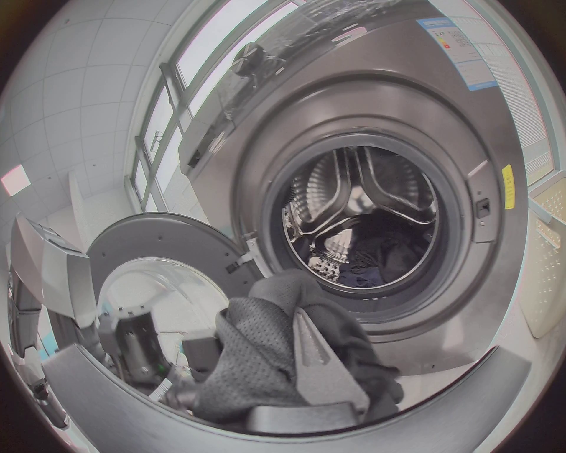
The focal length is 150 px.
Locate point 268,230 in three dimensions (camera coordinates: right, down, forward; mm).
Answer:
(-28, 7, 273)

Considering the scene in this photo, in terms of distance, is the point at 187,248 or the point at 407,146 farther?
the point at 187,248

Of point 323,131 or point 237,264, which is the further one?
point 237,264

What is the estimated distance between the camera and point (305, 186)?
0.530 m

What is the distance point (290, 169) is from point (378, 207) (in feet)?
1.096

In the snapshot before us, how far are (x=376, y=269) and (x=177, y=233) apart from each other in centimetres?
43.1

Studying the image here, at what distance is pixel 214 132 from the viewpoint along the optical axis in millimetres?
238

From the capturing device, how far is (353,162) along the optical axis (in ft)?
1.317

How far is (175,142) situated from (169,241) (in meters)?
1.815

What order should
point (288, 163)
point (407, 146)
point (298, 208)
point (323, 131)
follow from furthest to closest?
point (298, 208) > point (288, 163) > point (323, 131) > point (407, 146)

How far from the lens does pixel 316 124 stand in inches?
6.72

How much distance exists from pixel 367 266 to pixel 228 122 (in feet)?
1.374

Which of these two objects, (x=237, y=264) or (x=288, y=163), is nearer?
(x=288, y=163)

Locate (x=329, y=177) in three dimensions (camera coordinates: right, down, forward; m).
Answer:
(0.145, -0.154, 0.463)

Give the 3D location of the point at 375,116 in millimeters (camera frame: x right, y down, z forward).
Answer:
(104, -125, 135)

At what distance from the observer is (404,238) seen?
0.295 m

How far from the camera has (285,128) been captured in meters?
0.190

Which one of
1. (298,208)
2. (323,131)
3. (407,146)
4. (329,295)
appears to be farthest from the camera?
(298,208)

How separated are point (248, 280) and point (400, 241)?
0.342 metres

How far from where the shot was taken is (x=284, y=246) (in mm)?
319

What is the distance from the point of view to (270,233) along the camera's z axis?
275 millimetres

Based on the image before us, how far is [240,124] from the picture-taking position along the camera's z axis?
0.210 meters

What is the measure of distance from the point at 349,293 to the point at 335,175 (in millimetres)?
335
